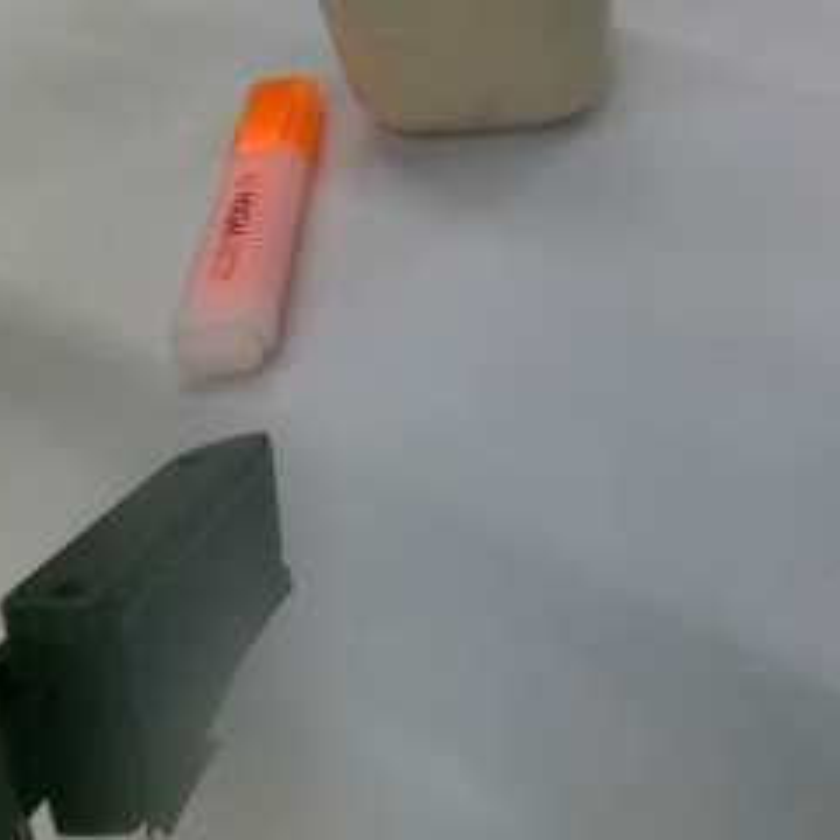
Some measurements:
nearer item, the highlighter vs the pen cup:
highlighter
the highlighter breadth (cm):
2.4
